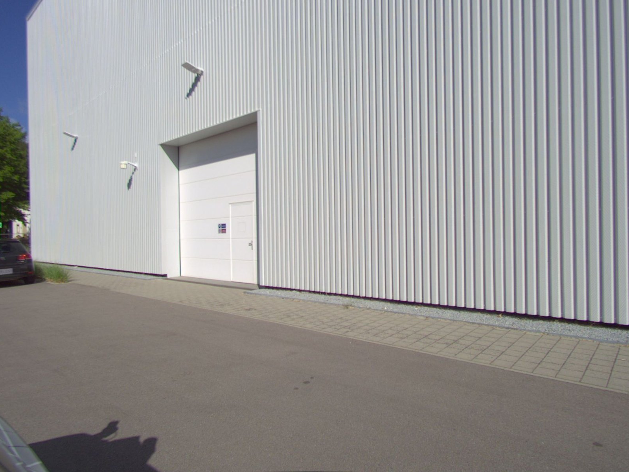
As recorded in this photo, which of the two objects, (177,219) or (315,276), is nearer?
(315,276)

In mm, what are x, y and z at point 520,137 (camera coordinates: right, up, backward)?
(3023, 1399, -5749)

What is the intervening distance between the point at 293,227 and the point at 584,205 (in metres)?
5.46

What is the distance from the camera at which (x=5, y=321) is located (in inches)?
288

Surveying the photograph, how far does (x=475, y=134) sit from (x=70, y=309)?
8.42m

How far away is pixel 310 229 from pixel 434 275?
2923 millimetres

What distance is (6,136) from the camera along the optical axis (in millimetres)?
36626

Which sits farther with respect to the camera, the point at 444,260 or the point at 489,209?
the point at 444,260

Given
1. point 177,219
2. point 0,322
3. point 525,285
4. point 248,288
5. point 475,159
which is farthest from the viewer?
point 177,219

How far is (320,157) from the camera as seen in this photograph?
8288 millimetres

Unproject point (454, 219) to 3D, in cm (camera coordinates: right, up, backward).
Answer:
(230, 26, -644)

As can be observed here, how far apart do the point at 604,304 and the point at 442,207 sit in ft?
8.42

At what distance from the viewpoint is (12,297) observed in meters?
10.1

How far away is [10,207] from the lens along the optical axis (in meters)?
36.6

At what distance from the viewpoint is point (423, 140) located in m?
6.78

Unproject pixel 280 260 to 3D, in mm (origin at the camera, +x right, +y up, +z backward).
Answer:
(-793, -566, -9189)

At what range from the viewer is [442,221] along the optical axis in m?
6.60

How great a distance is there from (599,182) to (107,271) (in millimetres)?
16622

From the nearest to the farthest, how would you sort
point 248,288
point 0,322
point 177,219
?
point 0,322
point 248,288
point 177,219

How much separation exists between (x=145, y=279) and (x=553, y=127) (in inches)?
469

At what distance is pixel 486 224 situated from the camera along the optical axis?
6.10m

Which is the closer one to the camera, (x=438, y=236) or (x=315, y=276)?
(x=438, y=236)

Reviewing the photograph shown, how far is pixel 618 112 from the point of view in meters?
5.04
